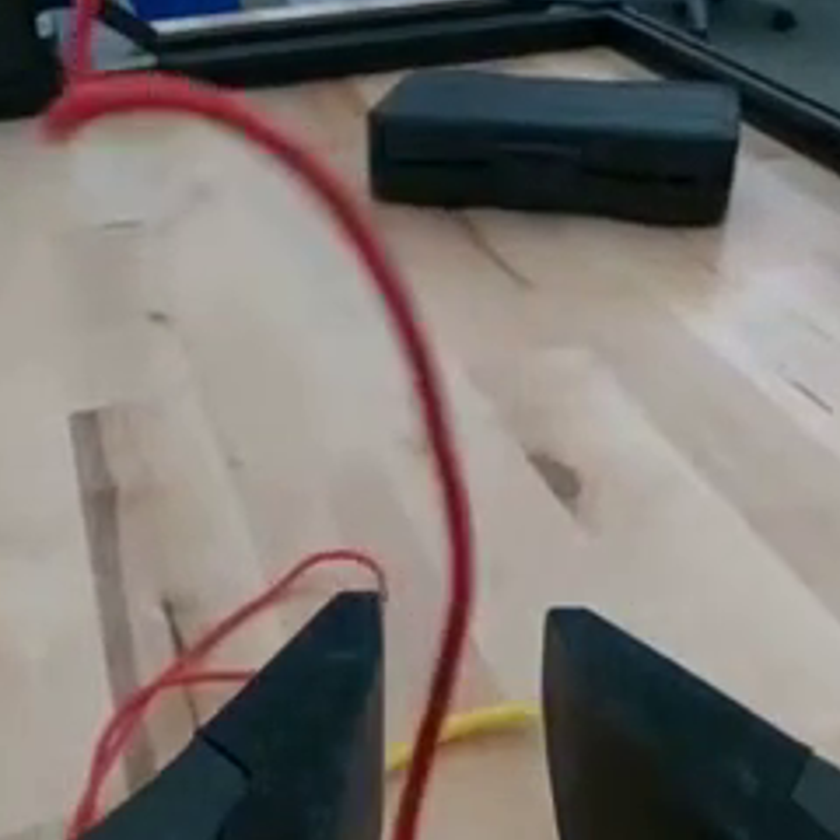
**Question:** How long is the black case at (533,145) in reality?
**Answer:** Around 15.6 centimetres long.

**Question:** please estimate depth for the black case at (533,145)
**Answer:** The depth is 48.2 centimetres.

